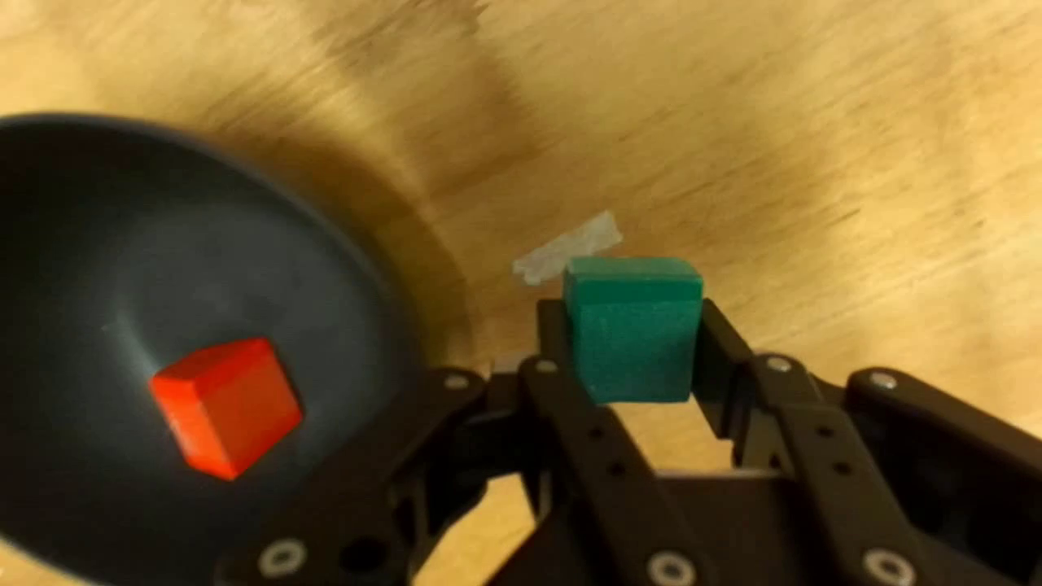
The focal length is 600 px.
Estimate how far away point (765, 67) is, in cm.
19.5
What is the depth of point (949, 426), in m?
0.10
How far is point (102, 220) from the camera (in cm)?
21.6
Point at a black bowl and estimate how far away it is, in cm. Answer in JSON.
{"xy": [196, 260], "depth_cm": 22.9}
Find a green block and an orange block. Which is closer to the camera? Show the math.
Green block: at (639, 349), depth ~ 15.2 cm
Orange block: at (226, 406), depth ~ 21.8 cm
Depths: 15.2 < 21.8
Closer: green block
